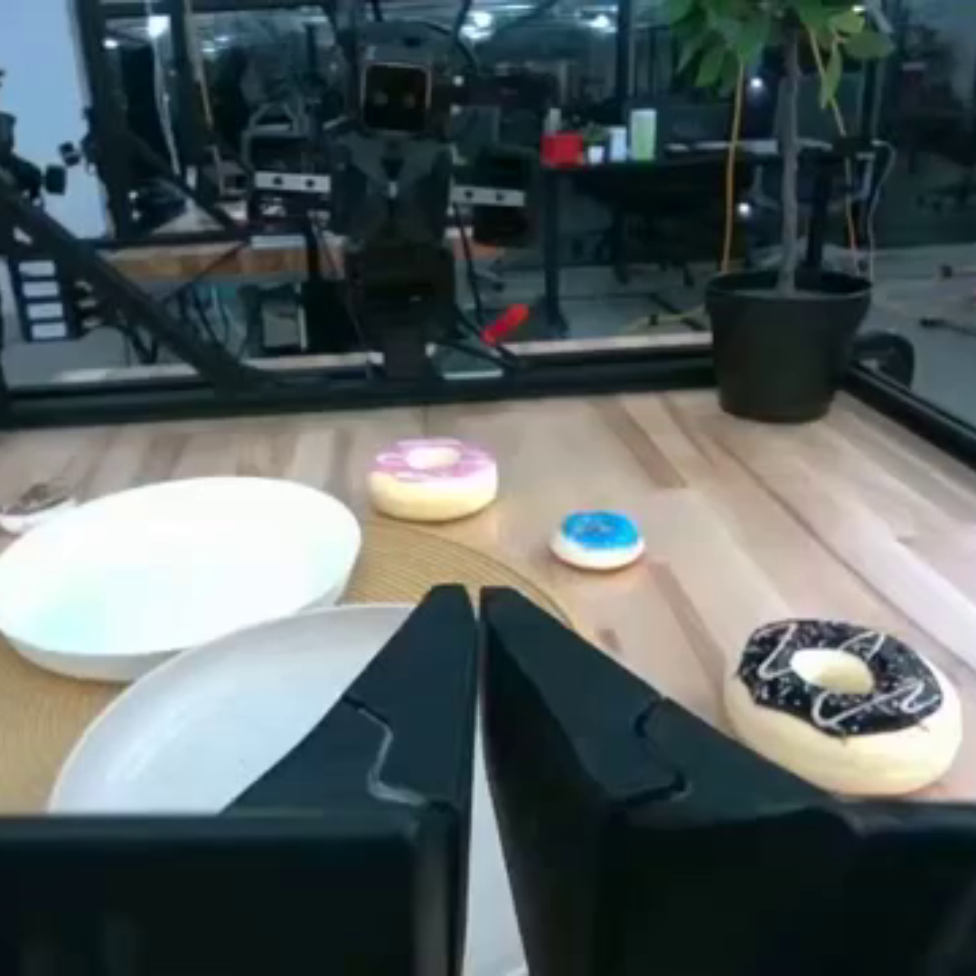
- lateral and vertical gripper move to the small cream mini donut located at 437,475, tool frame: Right by 0.008 metres and down by 0.127 metres
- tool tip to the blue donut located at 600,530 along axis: 0.352 metres
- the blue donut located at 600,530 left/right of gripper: Right
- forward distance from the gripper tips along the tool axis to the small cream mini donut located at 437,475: 0.415 metres
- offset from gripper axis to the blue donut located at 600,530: Right by 0.095 metres and down by 0.136 metres
